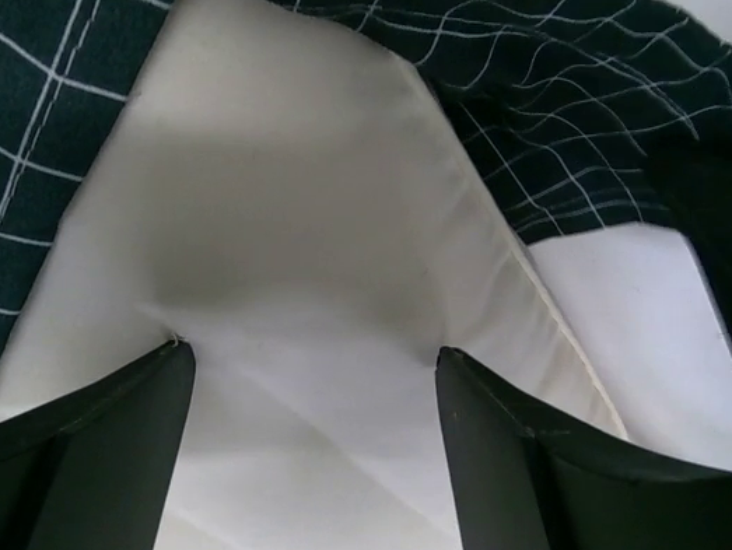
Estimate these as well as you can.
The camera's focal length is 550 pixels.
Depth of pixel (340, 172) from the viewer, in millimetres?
136 mm
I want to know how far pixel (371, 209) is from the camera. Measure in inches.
5.6 in
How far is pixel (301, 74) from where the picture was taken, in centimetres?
12.6 cm
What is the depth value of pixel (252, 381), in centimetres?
15.7 cm
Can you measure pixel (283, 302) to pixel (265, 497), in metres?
0.076 m
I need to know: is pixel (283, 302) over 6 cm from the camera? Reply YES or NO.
YES
